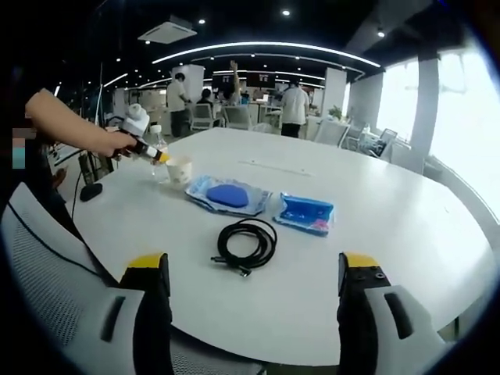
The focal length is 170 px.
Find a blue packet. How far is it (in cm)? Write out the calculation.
Position in the image: (306, 212)
Edge pixels: (299, 230), (309, 198)
Size in pixels = sqrt((309 - 299)**2 + (230 - 198)**2) = 34 px
True size ~ 7.4 cm
Depth = focal length * true size / size in pixels = 170 * 7.4 / 34 = 37.0 cm
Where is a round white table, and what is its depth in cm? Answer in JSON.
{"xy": [375, 195], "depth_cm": 48.7}
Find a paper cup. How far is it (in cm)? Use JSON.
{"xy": [179, 171], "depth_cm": 39.6}
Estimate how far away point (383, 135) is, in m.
2.088
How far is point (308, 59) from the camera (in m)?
3.865
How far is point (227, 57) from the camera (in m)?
4.391
